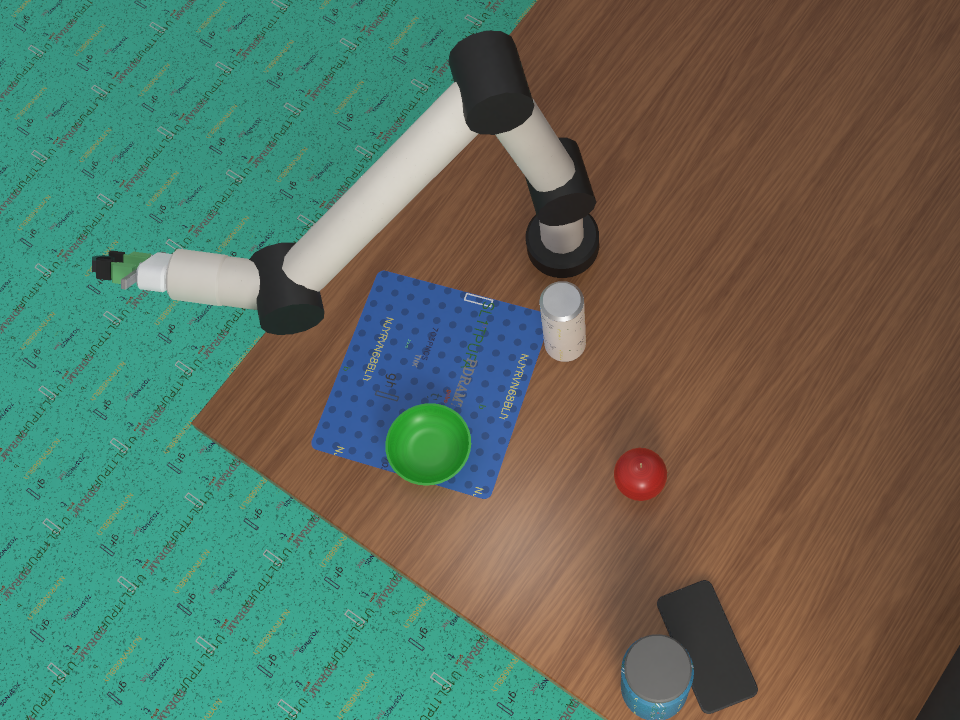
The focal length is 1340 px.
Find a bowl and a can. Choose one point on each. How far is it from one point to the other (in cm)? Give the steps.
Bowl: pixel (428, 444), depth ≈ 167.6 cm
Can: pixel (563, 321), depth ≈ 158.6 cm
Gap in the image plane ≈ 22.2 cm
Depth gap = 167.6 - 158.6 = 9.0 cm
Straight-line distance = √(gap in the image plane² + depth gap²) = √(22.2² + 9.0²) = 24.0 cm
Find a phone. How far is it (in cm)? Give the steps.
Position in the image: (708, 646)
Opposite edges: (682, 588), (731, 704)
Size in pixels = √((731 - 682)² + (704 - 588)²) = 126 px
Physical size ≈ 14.1 cm
Depth = focal length × physical size / size in pixels = 1340 × 14.1 / 126 = 150.0 cm
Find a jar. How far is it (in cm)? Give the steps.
Position in the image: (656, 677)
Opposite edges: (621, 677), (693, 677)
Size in pixels = 693 - 621 = 72 px
Physical size ≈ 7.5 cm
Depth = focal length × physical size / size in pixels = 1340 × 7.5 / 72 = 139.6 cm
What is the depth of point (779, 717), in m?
1.518
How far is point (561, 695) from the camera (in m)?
2.199
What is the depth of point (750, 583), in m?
1.578
